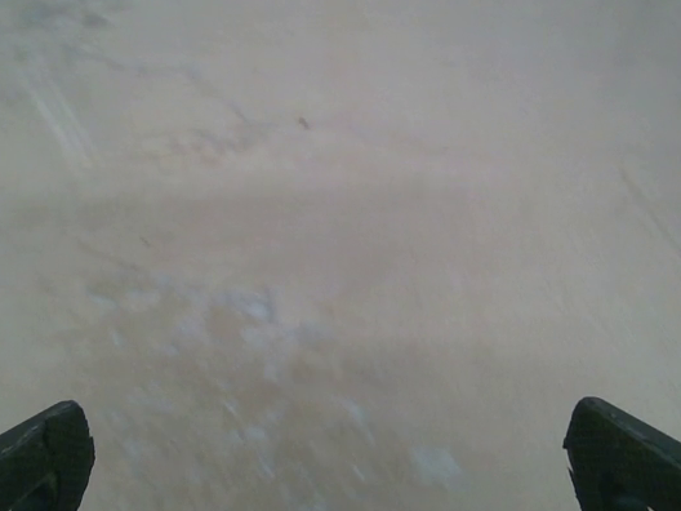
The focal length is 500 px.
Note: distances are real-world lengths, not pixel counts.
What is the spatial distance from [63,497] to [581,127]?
22.9 cm

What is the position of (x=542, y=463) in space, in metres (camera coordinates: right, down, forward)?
(0.055, 0.057, 0.140)

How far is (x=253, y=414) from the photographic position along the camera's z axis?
152mm

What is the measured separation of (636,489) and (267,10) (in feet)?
1.02

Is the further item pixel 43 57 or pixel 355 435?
pixel 43 57

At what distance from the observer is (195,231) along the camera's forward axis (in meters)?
0.20

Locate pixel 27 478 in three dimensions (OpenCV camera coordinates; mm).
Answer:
(-49, 35, 77)

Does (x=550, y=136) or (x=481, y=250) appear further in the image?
(x=550, y=136)

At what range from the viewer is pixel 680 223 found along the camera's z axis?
0.19m

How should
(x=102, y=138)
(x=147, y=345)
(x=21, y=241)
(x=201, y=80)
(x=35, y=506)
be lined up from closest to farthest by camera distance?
(x=35, y=506) < (x=147, y=345) < (x=21, y=241) < (x=102, y=138) < (x=201, y=80)

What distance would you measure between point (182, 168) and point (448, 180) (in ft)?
0.38

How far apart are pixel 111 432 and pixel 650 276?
18.4cm

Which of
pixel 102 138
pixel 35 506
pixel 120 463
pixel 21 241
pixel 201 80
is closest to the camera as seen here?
pixel 35 506

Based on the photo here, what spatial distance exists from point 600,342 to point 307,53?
0.673ft

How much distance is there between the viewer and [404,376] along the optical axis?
157 millimetres

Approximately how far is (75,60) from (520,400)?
11.63 inches

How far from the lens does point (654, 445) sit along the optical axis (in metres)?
0.07

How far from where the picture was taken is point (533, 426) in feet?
0.48

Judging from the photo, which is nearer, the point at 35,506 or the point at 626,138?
the point at 35,506

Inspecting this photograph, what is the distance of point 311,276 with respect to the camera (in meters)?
0.18

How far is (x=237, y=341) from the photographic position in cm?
16.8

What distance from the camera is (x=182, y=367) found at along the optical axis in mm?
163

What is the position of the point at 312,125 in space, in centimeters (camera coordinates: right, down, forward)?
(-1.3, -6.1, 23.5)
